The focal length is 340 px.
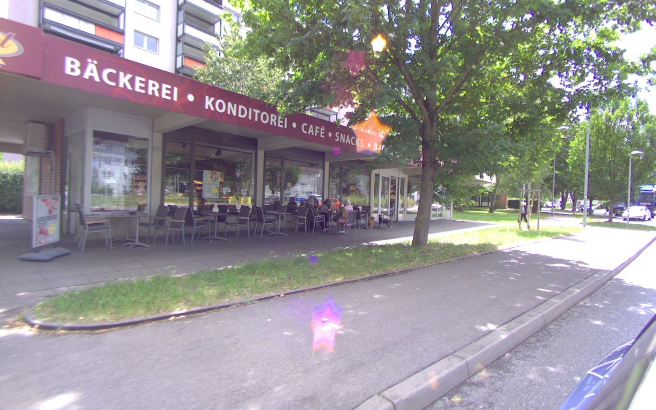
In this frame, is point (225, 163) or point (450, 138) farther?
point (225, 163)

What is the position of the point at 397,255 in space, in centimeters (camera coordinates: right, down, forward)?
(159, 112, 792)

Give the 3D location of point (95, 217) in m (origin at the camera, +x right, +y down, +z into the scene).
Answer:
(-5.32, 0.28, 7.77)

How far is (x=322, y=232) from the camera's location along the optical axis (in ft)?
41.3

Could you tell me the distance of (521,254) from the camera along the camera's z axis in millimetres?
8795

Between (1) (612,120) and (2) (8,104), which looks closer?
(2) (8,104)

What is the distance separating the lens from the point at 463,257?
26.1 ft

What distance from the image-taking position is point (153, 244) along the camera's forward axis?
27.6ft

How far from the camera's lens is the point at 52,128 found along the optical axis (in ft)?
34.4

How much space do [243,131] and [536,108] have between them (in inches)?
318

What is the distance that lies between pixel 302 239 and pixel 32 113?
8079 mm

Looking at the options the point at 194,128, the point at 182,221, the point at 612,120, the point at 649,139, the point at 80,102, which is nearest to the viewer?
the point at 80,102

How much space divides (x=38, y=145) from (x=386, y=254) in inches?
413

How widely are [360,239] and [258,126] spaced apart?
5006mm

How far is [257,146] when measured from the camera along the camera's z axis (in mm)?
12122

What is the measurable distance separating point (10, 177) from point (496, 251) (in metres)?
21.4

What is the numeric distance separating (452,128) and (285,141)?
5176 mm

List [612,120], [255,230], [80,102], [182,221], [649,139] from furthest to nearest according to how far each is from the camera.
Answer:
[612,120]
[649,139]
[255,230]
[182,221]
[80,102]

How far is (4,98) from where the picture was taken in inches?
306

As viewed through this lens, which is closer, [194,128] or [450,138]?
[450,138]

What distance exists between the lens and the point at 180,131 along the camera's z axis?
10.0 metres

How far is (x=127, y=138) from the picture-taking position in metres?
10.3

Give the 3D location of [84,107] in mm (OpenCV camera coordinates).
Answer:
(-6032, -2321, 8409)
